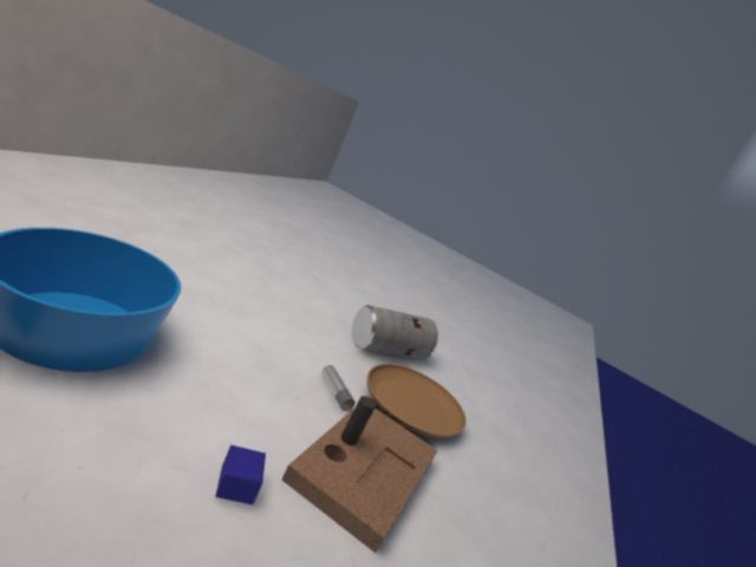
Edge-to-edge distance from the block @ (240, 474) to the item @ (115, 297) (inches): 5.6
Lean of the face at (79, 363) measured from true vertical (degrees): 13
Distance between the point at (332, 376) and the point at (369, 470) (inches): 5.8
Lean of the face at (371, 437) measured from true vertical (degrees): 90
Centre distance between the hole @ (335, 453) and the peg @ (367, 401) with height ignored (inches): 1.2
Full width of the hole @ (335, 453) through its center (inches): 0.9
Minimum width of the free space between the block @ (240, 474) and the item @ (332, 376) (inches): 5.9
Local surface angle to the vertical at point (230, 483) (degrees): 0
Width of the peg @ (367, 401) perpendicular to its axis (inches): 0.7
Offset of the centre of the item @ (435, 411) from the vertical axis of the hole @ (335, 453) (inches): 7.5
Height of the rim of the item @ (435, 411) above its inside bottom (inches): 0.5
